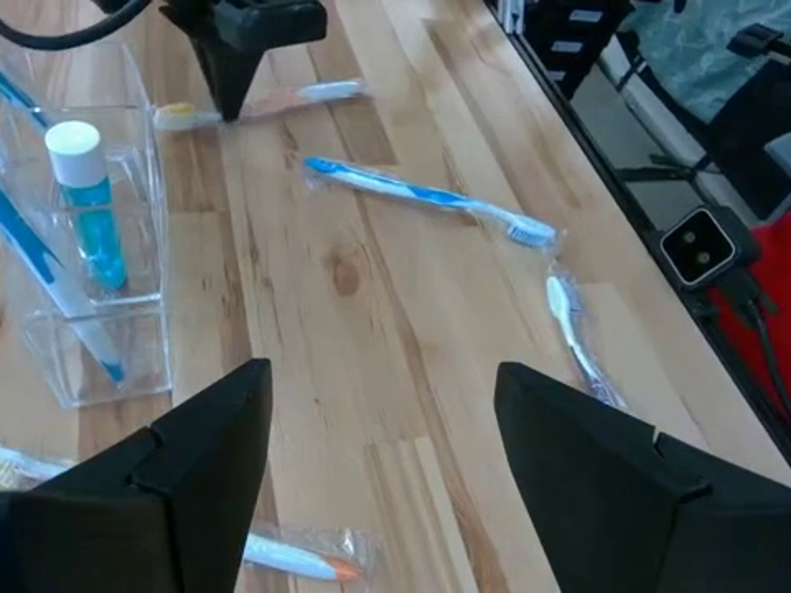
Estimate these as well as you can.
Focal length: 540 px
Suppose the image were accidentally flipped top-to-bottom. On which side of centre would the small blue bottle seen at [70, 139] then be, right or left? left
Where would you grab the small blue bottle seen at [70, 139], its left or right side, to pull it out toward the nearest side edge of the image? left
